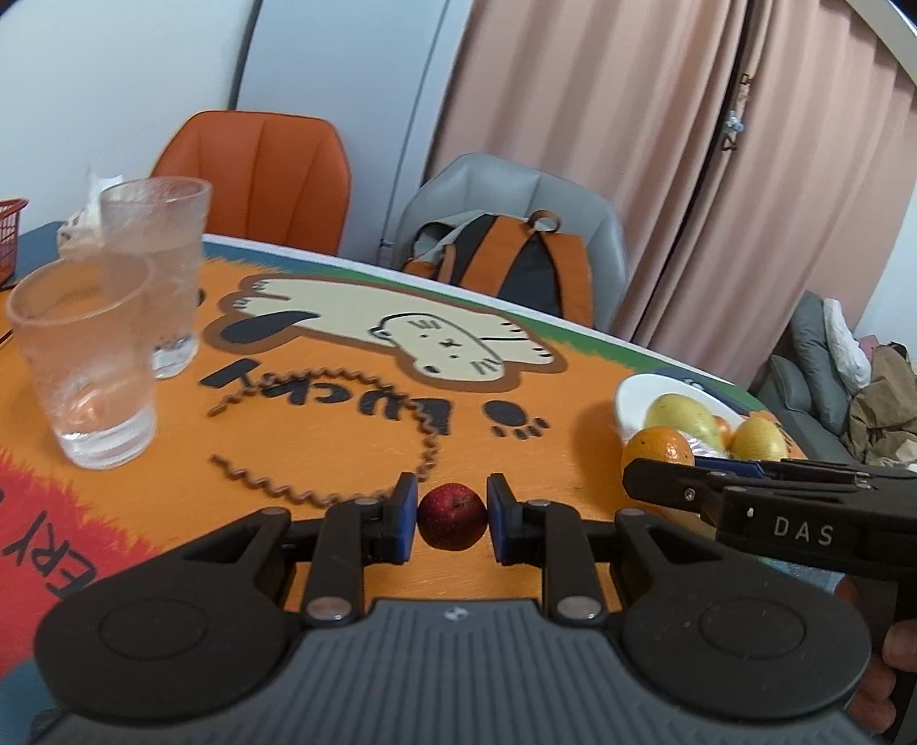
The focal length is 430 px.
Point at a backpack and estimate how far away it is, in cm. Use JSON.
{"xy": [504, 257], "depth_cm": 74.1}
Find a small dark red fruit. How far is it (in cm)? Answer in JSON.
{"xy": [450, 513], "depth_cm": 12.4}
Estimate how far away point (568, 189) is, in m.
0.842
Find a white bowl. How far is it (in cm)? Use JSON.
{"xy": [638, 391], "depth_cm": 34.6}
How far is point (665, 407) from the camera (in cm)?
29.5
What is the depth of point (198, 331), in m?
0.302
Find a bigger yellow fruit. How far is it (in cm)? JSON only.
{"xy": [673, 410], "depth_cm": 28.9}
